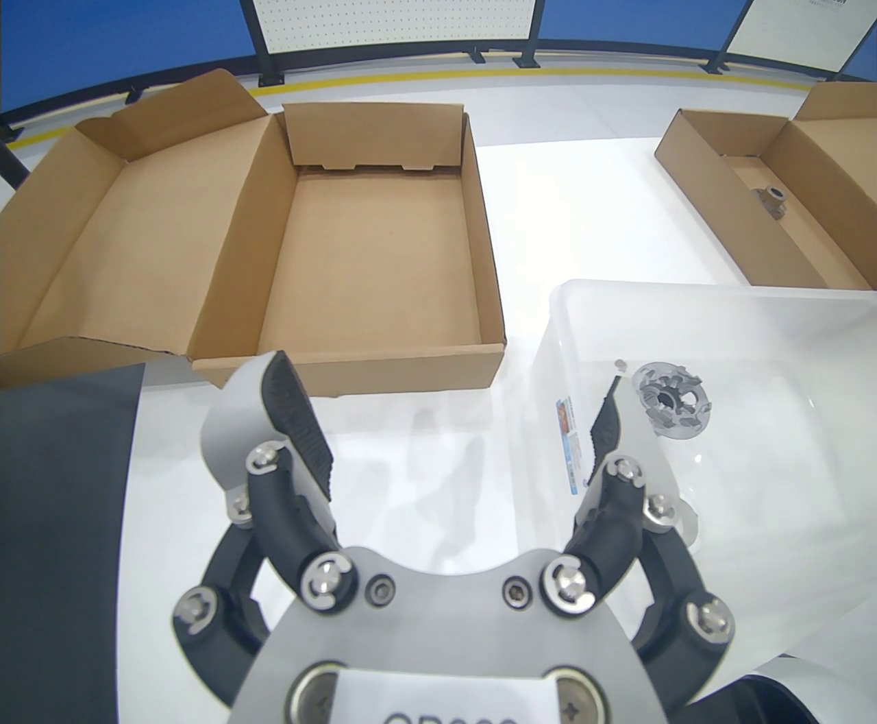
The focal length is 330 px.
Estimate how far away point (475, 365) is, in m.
0.239
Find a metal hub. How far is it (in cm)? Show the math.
Pixel: (674, 400)
Edge pixels: (658, 362), (692, 437)
Size in the image = √((692 - 658)² + (437 - 362)²) = 82 px
Real size ≈ 5.7 cm
Depth = focal length · real size / size in the image = 330 · 5.7 / 82 = 22.9 cm
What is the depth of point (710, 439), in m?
0.271
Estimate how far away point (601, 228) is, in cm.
37.6
